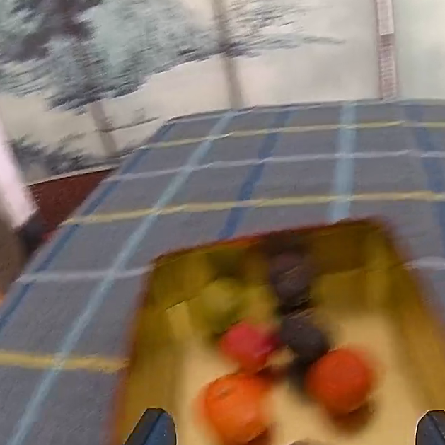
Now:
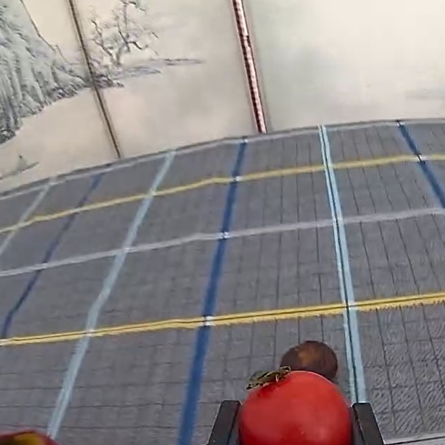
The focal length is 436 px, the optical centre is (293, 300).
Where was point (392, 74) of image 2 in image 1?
out of view
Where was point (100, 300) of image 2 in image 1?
[342, 180]
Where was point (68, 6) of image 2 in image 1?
out of view
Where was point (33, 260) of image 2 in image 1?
[249, 157]
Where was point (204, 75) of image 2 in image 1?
[341, 54]
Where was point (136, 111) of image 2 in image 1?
[268, 80]
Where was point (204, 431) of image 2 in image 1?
out of view
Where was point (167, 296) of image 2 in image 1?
[403, 181]
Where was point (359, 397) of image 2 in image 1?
out of view
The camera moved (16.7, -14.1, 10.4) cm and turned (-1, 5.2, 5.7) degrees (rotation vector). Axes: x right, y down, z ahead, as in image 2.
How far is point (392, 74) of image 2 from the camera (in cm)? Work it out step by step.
Same point in image 1: out of view, so can't triangulate
Depth by eye ≈ 79.0 cm
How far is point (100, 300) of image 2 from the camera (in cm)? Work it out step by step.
Same point in image 1: (342, 180)
Lens distortion: too large to triangulate
Depth by eye ≈ 35.6 cm
